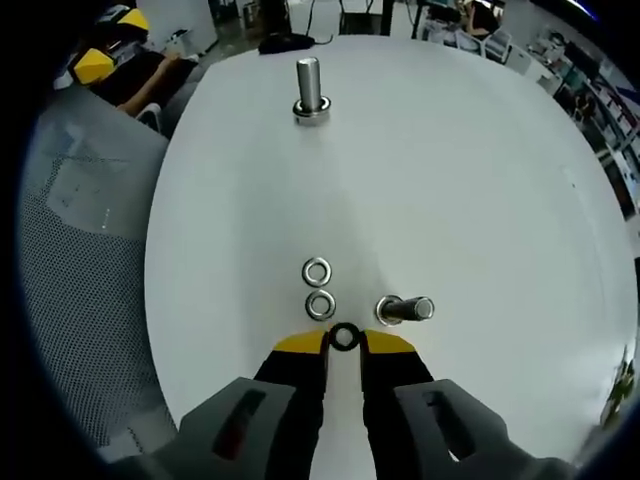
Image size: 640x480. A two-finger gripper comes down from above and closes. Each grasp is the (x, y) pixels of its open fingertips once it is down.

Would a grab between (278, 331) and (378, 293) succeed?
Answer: No

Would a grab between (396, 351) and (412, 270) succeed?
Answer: Yes

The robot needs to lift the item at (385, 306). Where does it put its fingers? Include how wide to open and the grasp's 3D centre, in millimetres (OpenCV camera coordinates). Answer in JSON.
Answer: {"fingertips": [[375, 327], [427, 301]], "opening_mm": 30, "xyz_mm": [33, 38, 97]}

